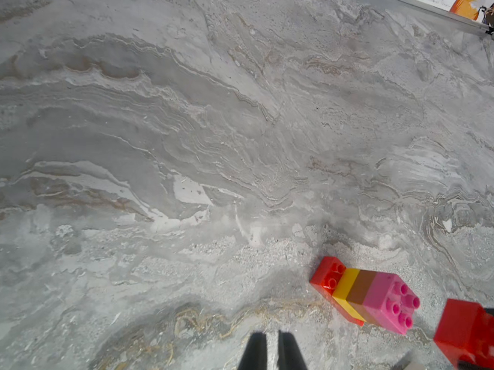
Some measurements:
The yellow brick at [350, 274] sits 9 inches from the camera.
